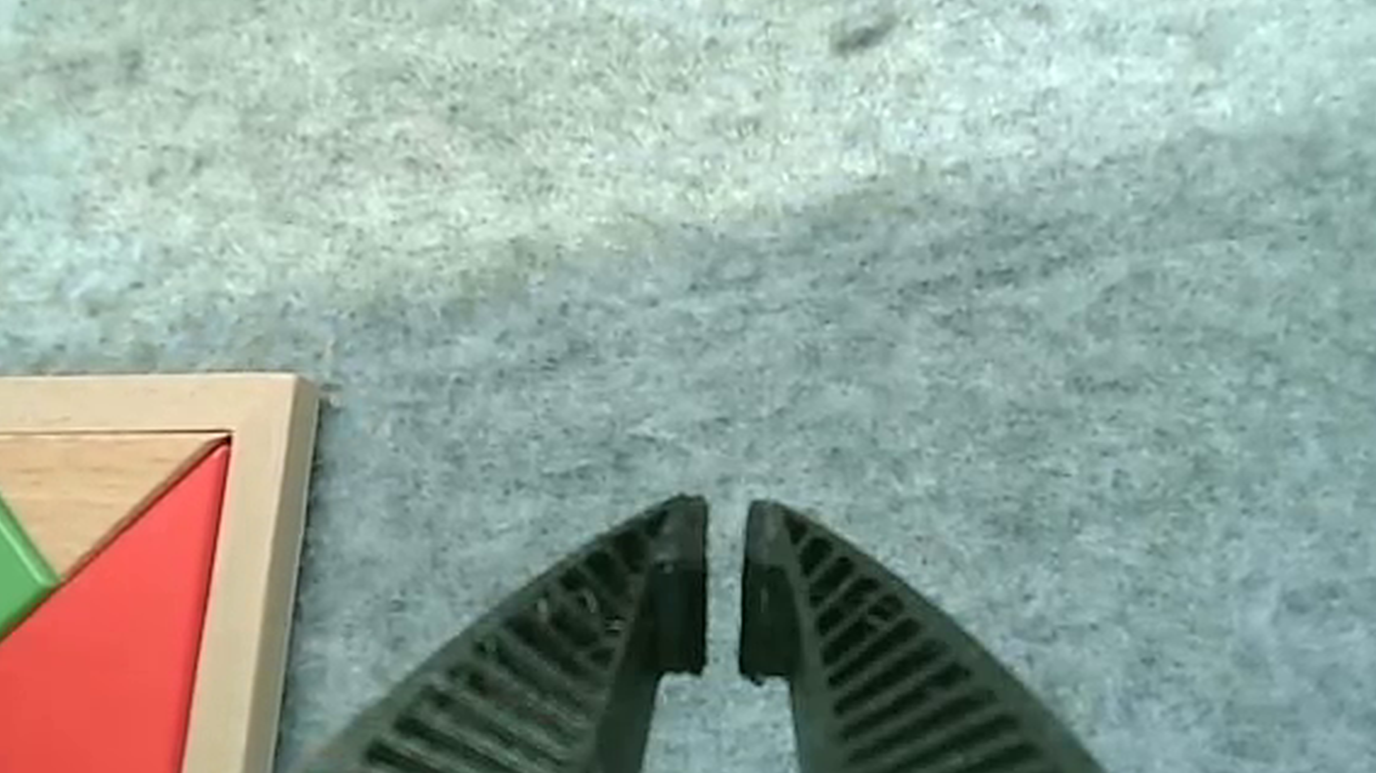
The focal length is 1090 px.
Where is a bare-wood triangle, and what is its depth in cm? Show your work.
Position in the image: (74, 489)
Opposite edges: (99, 433), (99, 548)
Span in pixels = 548 − 433 = 115 px
Real span ≈ 1.9 cm
Depth = focal length × real span ÷ span in pixels = 1090 × 1.9 ÷ 115 = 18.0 cm
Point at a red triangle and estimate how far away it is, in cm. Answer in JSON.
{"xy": [83, 691], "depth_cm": 16.8}
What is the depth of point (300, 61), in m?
0.209
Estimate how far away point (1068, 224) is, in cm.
18.7
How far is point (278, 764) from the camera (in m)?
0.173
